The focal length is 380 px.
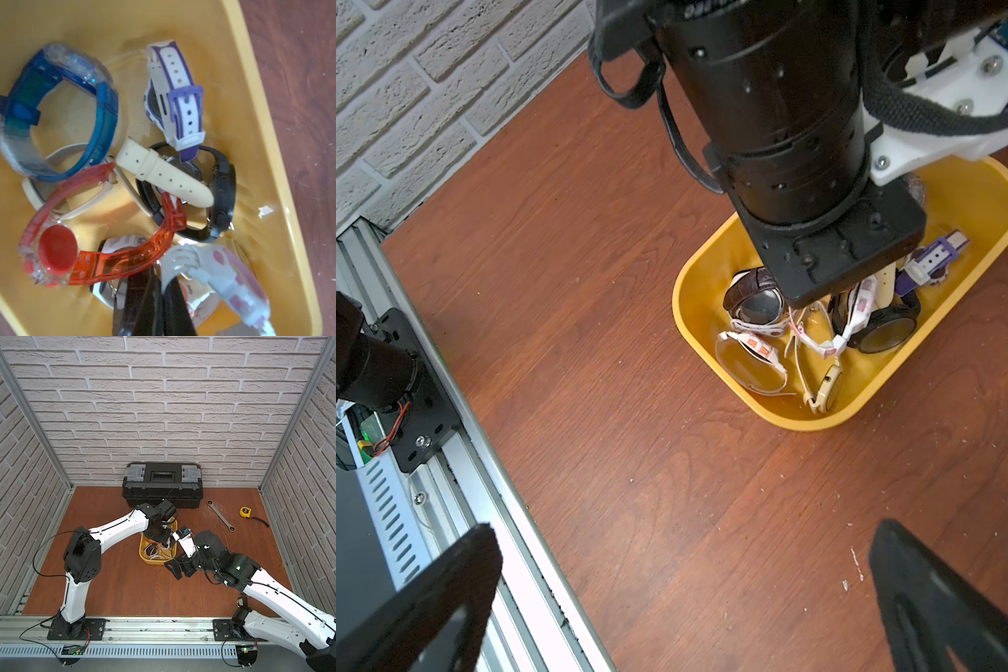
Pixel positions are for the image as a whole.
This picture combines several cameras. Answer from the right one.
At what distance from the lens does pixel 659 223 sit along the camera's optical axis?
16.47 inches

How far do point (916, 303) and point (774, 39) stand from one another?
0.247 meters

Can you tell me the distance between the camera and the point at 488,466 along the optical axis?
1.216 feet

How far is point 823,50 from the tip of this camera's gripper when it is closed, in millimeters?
132

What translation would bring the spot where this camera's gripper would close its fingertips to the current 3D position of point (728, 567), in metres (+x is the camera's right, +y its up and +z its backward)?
(0.037, -0.110, -0.184)

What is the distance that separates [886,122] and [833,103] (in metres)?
0.023

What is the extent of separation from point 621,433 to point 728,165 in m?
0.255

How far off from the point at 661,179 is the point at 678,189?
2.8 cm

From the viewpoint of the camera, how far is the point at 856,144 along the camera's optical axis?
0.450ft

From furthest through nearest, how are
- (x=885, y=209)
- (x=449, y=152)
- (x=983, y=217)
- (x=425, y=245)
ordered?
(x=449, y=152) > (x=425, y=245) > (x=983, y=217) > (x=885, y=209)

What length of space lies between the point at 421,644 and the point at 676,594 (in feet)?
0.852

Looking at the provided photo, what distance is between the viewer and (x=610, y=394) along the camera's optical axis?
0.360 m

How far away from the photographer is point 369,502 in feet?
1.282

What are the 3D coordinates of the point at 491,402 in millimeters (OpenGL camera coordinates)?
(-183, -63, -397)

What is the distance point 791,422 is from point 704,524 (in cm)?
11.0

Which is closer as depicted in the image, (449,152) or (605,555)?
(605,555)

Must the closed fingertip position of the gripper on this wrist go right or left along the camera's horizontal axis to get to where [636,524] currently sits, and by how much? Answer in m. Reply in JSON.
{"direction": "left", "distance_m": 0.034}

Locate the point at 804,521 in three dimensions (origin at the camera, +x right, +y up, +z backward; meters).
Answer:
(0.098, -0.127, -0.274)

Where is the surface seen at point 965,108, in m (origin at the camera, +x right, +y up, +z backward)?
(0.113, 0.081, -0.138)

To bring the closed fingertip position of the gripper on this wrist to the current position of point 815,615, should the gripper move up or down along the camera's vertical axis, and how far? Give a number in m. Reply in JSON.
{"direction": "down", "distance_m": 0.127}

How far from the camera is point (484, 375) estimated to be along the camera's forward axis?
413 mm

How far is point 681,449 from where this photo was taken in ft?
1.052

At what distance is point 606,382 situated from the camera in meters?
0.366

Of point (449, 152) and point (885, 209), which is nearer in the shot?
point (885, 209)

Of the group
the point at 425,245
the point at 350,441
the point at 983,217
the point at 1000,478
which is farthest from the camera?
the point at 425,245

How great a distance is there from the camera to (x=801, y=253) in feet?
0.547

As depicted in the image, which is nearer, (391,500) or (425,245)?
(391,500)
